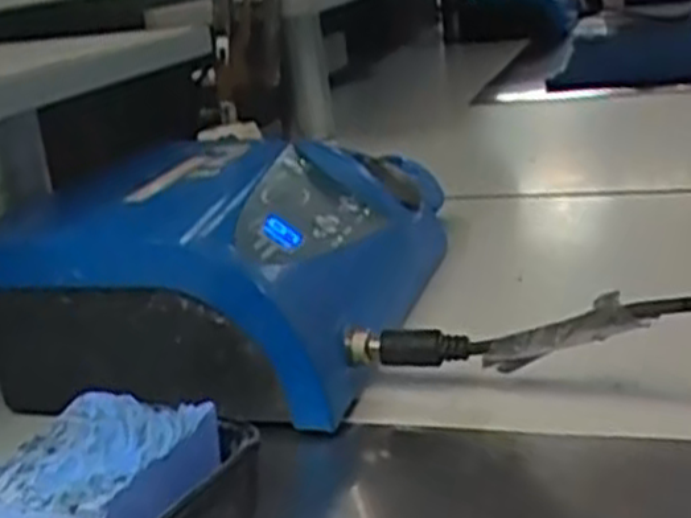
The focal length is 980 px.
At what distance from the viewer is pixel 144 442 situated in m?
0.310

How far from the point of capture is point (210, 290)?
1.185 feet

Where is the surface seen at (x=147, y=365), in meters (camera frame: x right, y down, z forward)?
(-0.079, 0.043, 0.391)

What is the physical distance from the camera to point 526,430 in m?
0.358

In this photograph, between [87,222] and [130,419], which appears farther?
[87,222]

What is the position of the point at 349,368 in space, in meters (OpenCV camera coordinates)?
(0.002, 0.044, 0.391)

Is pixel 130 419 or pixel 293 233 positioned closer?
pixel 130 419

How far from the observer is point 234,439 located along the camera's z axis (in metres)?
0.314

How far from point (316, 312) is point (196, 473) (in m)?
0.106

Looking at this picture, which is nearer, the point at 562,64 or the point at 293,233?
the point at 293,233

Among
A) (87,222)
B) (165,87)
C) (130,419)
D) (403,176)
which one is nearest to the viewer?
(130,419)

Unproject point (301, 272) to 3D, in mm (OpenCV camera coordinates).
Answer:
(-17, 5, 386)

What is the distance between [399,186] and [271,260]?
0.163m

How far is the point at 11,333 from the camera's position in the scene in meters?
0.402

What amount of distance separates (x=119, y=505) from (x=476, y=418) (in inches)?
6.02

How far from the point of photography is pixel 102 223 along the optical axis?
0.405m

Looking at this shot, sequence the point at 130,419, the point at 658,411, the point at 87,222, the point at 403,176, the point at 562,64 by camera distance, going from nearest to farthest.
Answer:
the point at 130,419, the point at 658,411, the point at 87,222, the point at 403,176, the point at 562,64

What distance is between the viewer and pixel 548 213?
0.672 metres

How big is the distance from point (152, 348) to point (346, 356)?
7.7 cm

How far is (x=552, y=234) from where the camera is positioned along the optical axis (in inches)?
27.59

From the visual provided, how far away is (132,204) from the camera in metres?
0.421

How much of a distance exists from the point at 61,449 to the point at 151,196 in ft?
0.485

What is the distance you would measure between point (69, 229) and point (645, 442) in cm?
24.1
